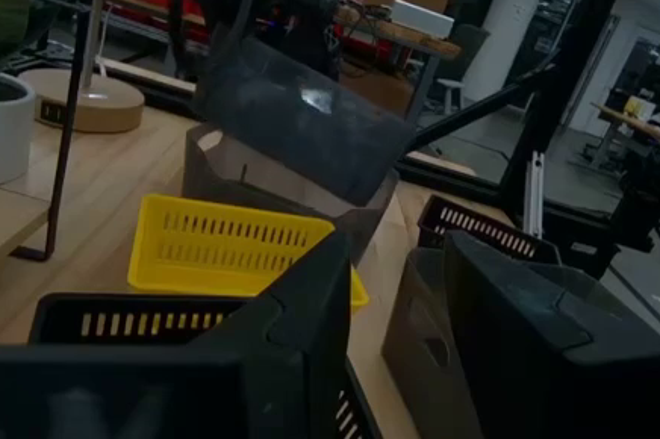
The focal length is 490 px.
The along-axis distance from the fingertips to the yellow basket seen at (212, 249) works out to 0.255 metres.
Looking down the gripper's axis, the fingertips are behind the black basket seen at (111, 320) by 0.126 metres.
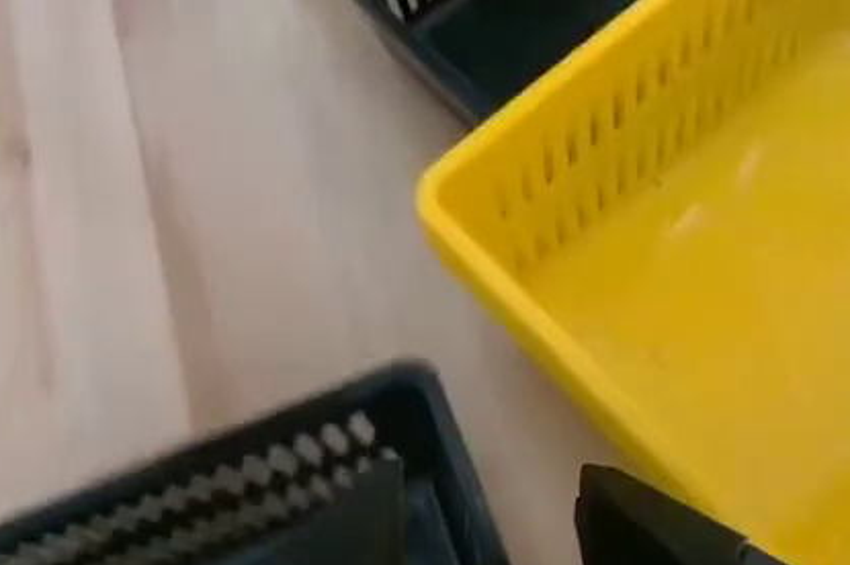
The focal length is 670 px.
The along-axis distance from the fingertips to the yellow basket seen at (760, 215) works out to 0.103 metres.
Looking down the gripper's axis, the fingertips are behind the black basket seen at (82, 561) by 0.052 metres.
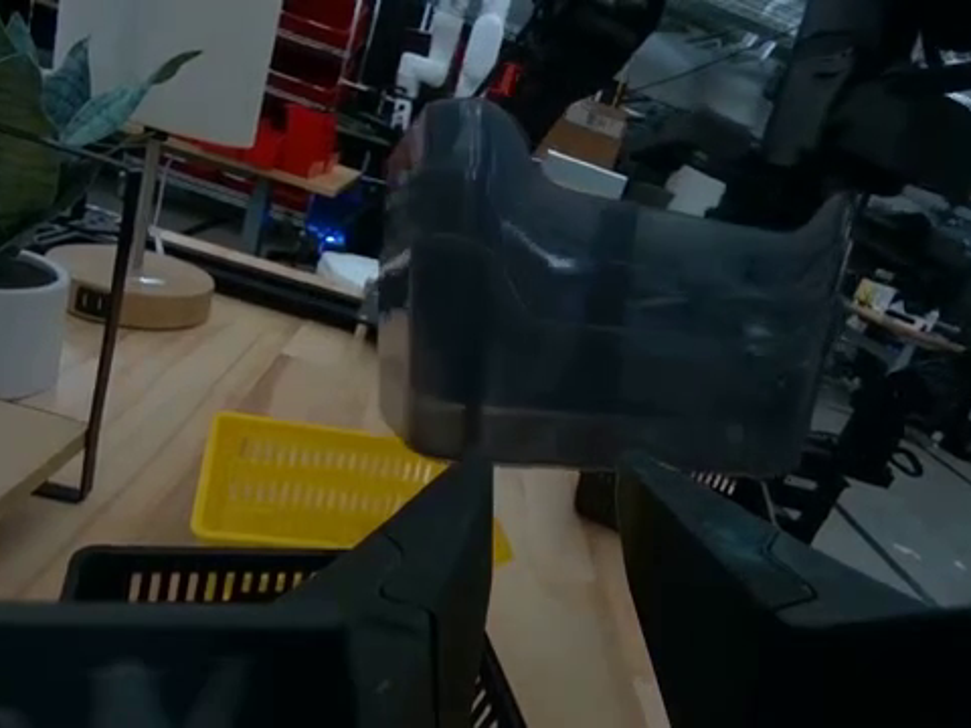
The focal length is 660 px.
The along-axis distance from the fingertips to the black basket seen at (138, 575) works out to 0.123 metres.
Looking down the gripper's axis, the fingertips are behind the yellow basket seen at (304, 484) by 0.253 metres.
